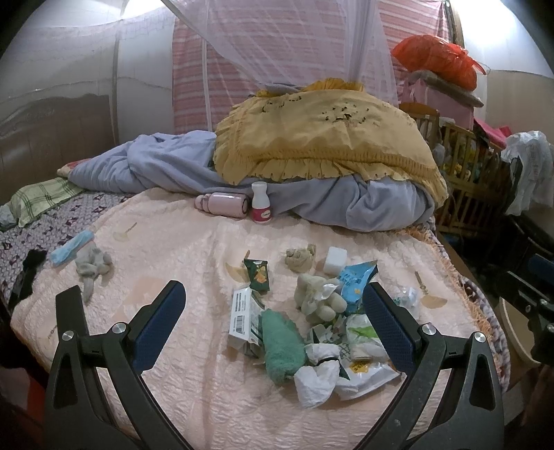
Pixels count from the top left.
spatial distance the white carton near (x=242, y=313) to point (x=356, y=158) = 43.2 centimetres
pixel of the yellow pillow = (x=322, y=138)
